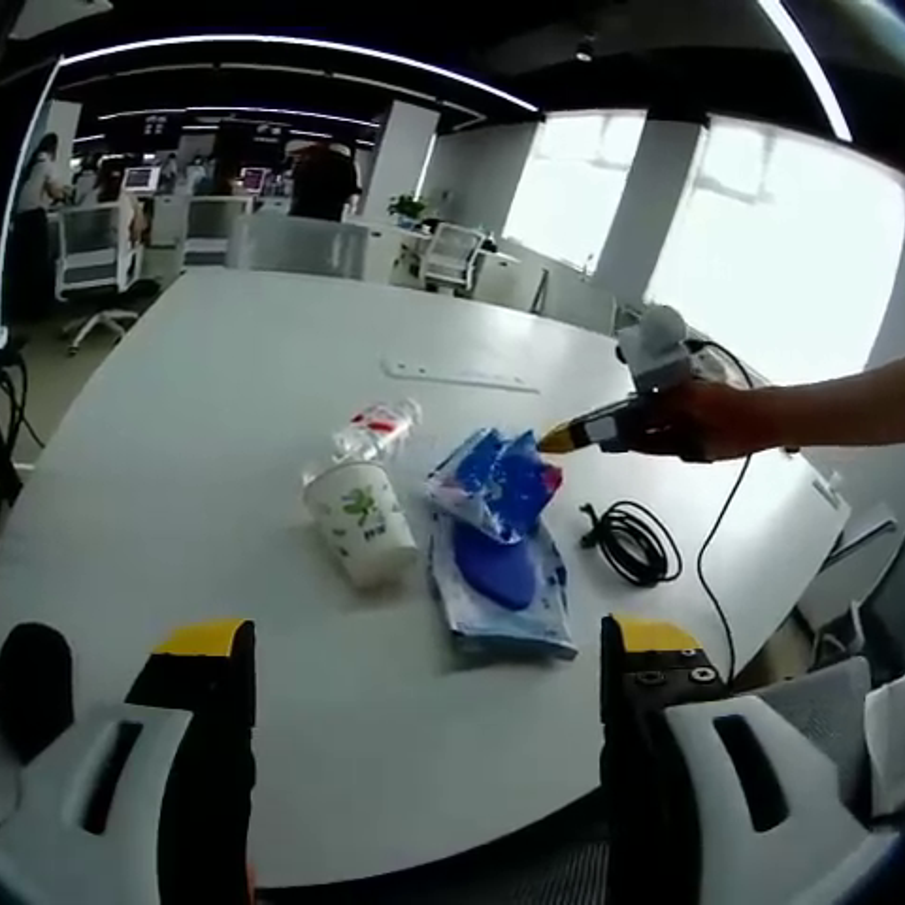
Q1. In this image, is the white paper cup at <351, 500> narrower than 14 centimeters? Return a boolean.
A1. True

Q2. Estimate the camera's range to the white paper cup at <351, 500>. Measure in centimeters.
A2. 28.4 centimeters.

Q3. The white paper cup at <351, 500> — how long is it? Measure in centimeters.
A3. 9.5 centimeters.

